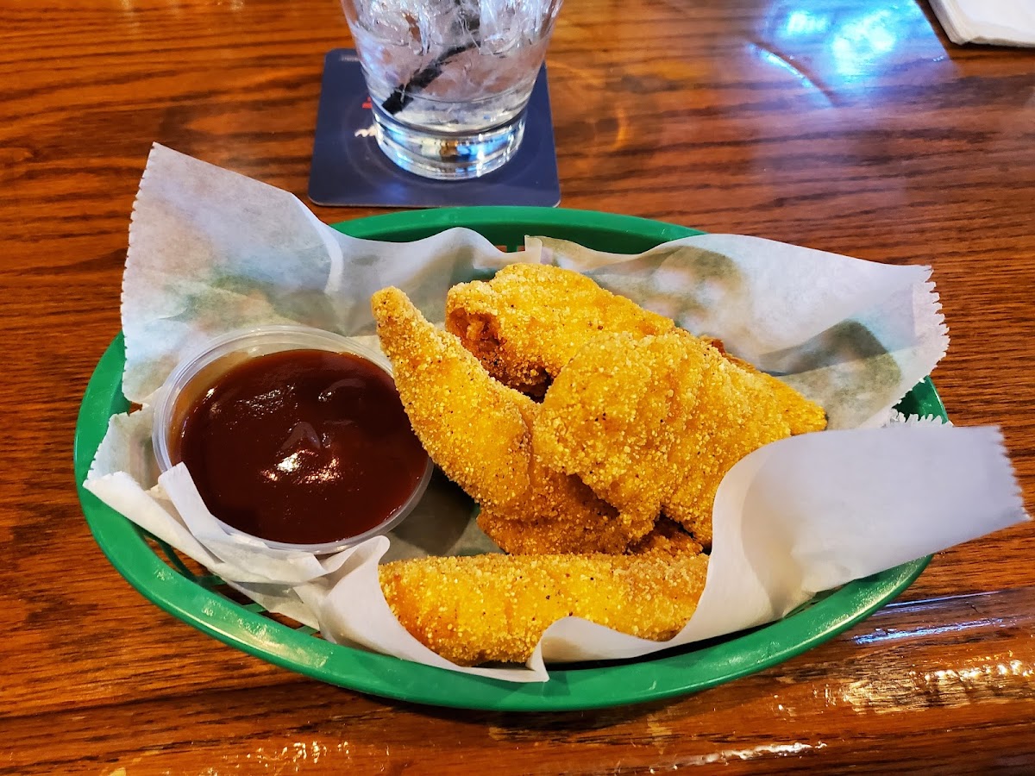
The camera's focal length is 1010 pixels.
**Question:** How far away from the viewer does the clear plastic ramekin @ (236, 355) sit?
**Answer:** 31.0 cm.

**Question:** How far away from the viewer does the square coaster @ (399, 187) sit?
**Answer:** 38.7 cm.

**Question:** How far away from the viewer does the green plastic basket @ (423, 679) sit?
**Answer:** 23.4 cm.

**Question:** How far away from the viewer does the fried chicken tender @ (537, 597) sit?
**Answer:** 24.7 cm.

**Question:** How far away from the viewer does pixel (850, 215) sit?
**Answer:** 40.0 cm.

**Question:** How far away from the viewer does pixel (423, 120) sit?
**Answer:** 38.0 cm.

